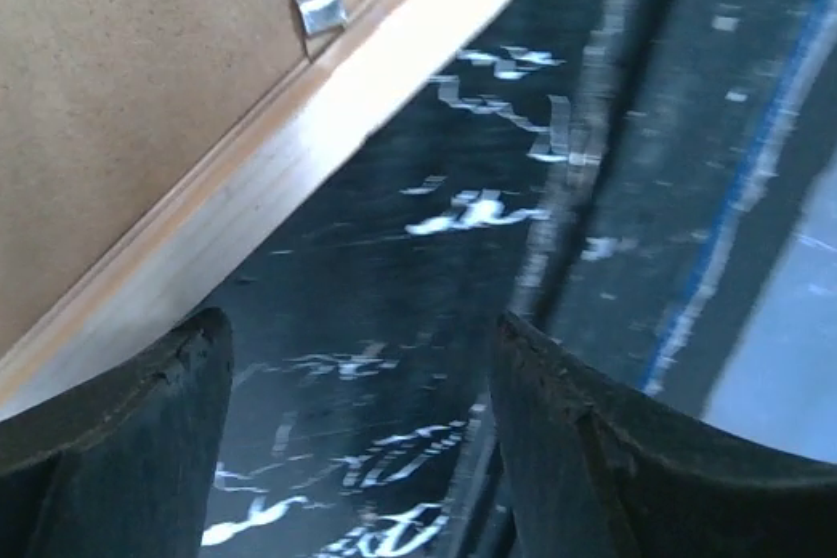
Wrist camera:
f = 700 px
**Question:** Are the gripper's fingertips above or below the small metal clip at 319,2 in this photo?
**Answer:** Below.

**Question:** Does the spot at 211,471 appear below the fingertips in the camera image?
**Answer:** Yes.

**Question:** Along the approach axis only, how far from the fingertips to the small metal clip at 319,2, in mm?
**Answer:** Roughly 32 mm.

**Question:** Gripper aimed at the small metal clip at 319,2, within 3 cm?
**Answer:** No.

